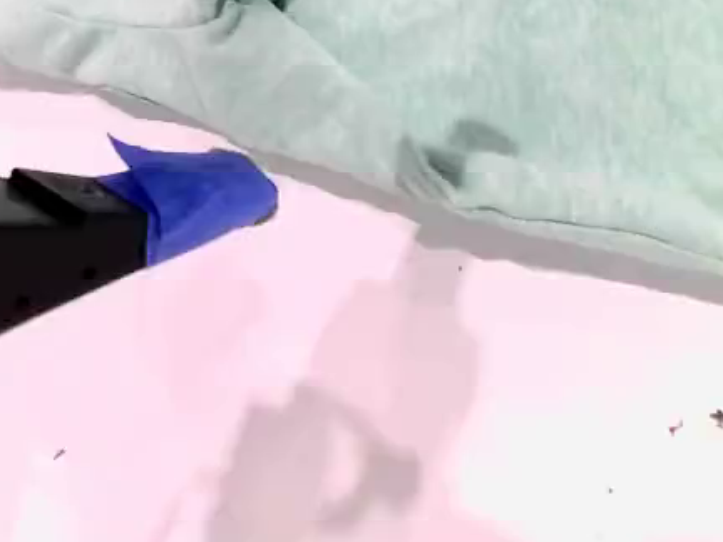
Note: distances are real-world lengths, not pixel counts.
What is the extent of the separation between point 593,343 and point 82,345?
5.68 inches

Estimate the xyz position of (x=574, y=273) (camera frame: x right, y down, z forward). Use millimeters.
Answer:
(42, 0, 146)

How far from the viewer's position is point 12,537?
22.1cm

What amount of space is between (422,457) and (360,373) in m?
0.023

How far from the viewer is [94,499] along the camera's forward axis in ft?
0.675

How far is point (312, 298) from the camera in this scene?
0.175 metres

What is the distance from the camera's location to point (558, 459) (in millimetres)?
145

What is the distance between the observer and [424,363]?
0.525 ft

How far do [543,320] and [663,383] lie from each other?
0.024 m

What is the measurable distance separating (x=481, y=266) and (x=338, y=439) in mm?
55

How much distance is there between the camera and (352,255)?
17.0 cm

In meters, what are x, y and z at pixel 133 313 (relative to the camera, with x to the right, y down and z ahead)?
(-0.065, 0.013, 0.204)

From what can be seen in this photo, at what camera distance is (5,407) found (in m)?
0.227

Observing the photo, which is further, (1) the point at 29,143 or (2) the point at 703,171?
(1) the point at 29,143

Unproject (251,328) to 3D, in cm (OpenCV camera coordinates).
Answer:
(-2.8, 1.6, 18.3)

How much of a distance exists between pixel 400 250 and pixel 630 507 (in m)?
0.070

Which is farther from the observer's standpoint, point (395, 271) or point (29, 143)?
point (29, 143)

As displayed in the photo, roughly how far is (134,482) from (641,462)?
0.129 m

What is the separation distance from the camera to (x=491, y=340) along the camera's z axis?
153 mm

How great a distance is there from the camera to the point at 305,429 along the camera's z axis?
174 mm

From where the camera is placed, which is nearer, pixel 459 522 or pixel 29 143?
pixel 459 522
